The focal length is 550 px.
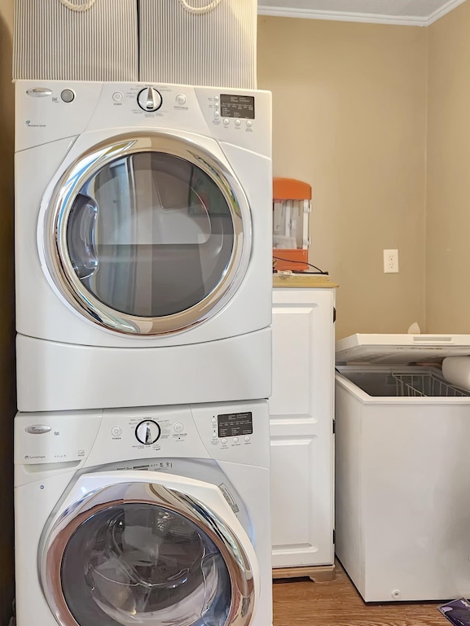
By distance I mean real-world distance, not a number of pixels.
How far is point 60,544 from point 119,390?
0.39 m

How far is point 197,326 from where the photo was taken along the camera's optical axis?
1.42m

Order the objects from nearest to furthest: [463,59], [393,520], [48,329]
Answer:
1. [48,329]
2. [393,520]
3. [463,59]

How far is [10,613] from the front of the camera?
1.71m

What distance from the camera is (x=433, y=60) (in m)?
2.61

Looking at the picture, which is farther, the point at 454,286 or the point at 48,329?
the point at 454,286

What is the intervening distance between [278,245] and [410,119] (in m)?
0.96

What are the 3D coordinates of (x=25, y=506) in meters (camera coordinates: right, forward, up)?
(-0.52, 1.36, -0.48)

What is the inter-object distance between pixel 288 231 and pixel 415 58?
1.09m

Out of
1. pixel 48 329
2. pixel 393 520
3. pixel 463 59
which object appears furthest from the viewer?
pixel 463 59

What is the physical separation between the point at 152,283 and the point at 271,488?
1083 millimetres

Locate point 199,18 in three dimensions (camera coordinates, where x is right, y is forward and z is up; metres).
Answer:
(-0.10, 1.50, 0.80)

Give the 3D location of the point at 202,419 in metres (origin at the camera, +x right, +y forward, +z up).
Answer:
(-0.09, 1.44, -0.28)

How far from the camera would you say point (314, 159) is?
262 cm

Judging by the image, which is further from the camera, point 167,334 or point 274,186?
point 274,186

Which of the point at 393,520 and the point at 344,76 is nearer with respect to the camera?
the point at 393,520

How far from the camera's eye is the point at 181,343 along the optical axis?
56.0 inches

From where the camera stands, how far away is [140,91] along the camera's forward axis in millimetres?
1402

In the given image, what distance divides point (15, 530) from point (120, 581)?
0.30m

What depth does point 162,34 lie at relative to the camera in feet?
4.92

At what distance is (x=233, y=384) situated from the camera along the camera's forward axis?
57.6 inches

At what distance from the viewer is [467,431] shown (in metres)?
1.93

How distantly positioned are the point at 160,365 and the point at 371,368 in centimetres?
134
